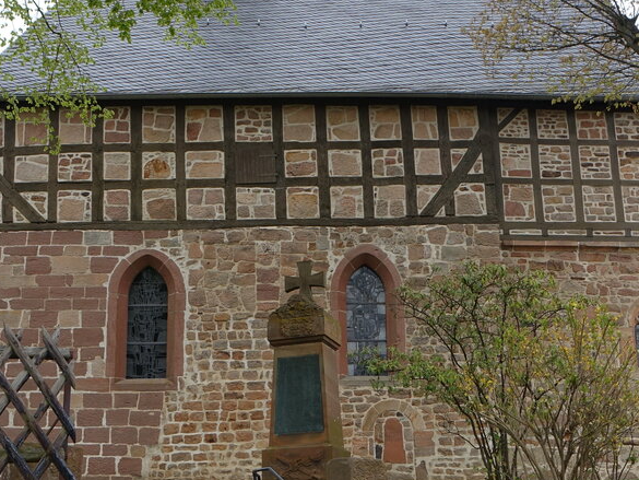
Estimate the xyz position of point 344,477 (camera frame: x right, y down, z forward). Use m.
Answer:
(0.15, 1.40, 5.41)

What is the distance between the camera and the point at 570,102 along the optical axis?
1607 centimetres

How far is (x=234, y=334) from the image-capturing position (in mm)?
14553

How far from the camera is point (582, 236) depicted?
15582mm

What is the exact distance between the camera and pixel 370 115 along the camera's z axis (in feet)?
51.1

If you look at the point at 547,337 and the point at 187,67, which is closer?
the point at 547,337

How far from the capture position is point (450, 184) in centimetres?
1539

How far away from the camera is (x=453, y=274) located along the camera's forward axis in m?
10.7

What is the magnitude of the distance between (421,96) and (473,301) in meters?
6.97

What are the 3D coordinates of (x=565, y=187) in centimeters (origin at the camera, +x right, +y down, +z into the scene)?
(413, -87, 1578)

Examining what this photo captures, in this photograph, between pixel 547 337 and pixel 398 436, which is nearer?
pixel 547 337

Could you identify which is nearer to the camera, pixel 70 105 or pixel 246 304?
pixel 70 105

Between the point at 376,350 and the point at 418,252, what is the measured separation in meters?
1.74

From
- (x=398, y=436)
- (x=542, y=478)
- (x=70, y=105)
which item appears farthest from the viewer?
(x=398, y=436)

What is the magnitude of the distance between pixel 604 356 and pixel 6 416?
9092 millimetres

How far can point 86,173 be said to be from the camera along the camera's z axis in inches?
594

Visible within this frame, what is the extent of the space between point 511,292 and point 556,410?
1.86 meters

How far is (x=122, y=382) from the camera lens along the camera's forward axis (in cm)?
1424

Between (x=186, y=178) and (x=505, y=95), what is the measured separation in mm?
5369

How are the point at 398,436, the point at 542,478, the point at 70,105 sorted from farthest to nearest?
the point at 398,436 > the point at 70,105 > the point at 542,478

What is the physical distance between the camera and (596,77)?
13832 mm

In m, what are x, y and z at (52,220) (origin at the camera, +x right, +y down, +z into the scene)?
(-4.23, -0.30, 14.84)

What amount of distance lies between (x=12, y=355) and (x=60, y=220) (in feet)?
35.3
